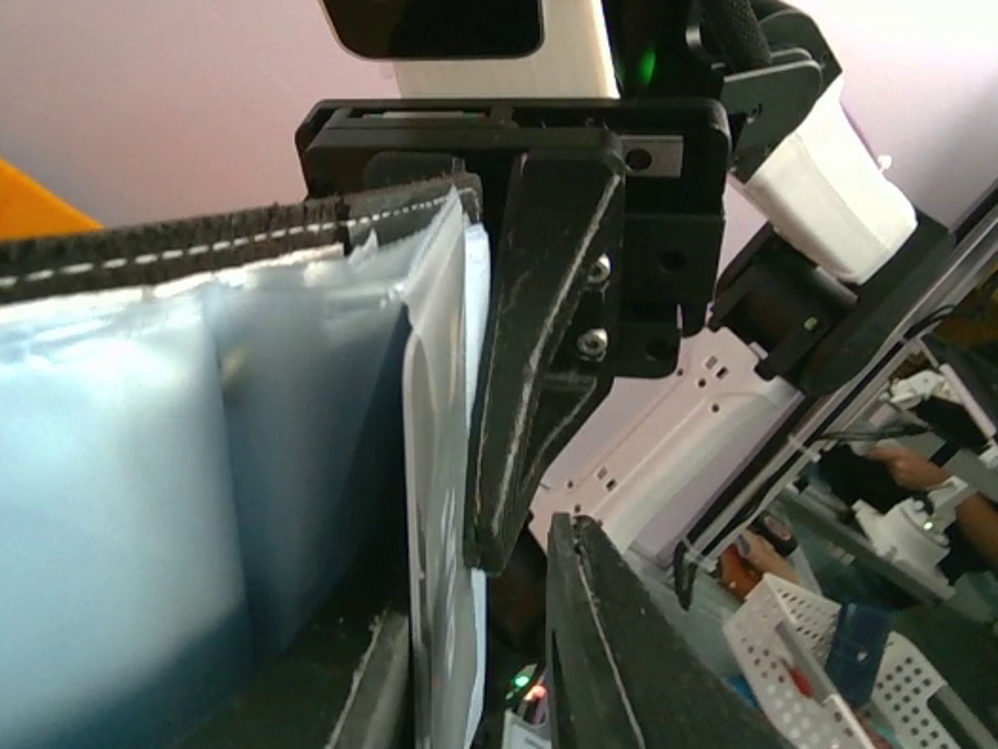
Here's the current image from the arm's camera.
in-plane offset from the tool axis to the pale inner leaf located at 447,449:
0.6 centimeters left, 1.0 centimeters up.
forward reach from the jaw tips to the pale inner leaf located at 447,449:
0.9 centimeters.
